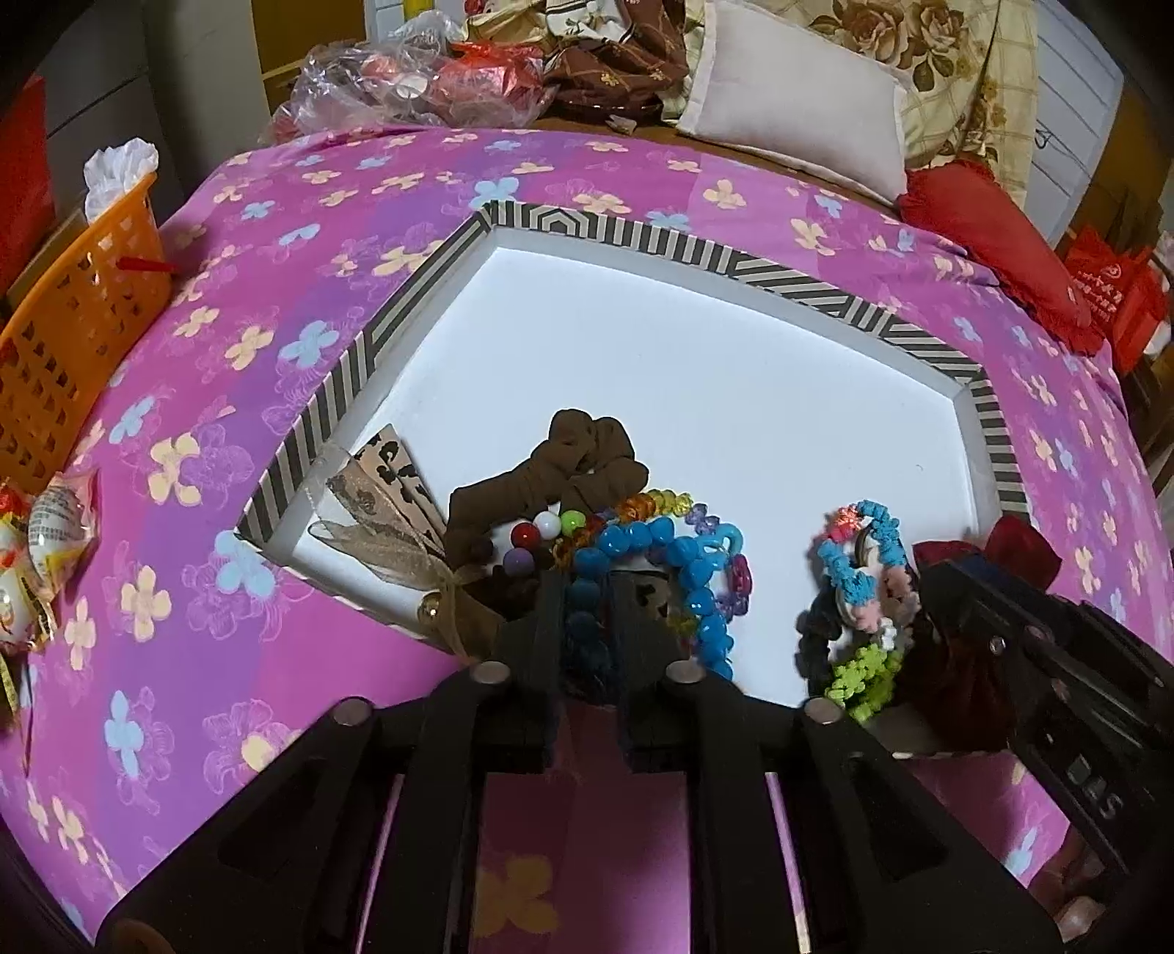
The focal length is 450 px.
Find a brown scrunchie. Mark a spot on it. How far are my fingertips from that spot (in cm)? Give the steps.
Where the fingertips would meet: at (579, 598), depth ≈ 13.1 cm
Brown scrunchie: at (585, 468), depth ≈ 16.2 cm
Ahead = object depth − fingertip depth = 16.2 − 13.1 = 3.1 cm
Right of the fingertips ≈ 0.2 cm
Down from the fingertips ≈ -3.9 cm
Total distance = √(ahead² + right² + down²) = √(3.1² + 0.2² + (-3.9)²) = 5.0 cm
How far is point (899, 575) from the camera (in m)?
0.143
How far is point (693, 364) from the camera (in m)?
0.216
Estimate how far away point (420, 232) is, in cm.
27.9
